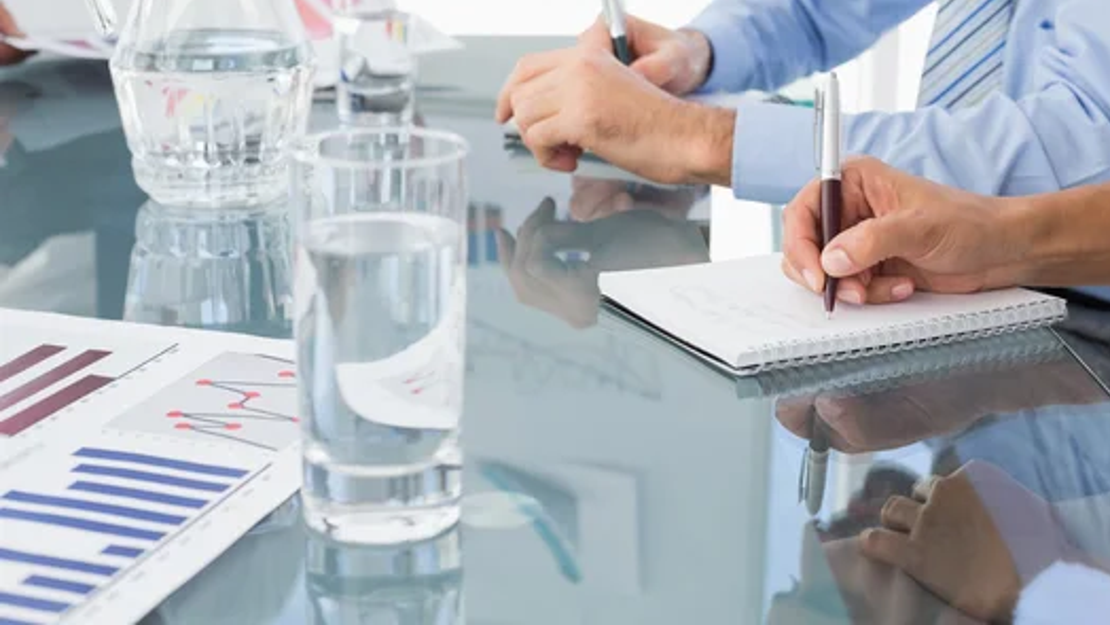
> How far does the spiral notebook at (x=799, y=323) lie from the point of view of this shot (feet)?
Around 4.0 feet.
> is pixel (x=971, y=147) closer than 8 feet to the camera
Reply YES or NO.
YES.
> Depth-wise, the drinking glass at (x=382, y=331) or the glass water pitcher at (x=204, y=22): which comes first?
The drinking glass.
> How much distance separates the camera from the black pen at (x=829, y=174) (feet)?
Around 4.2 feet.
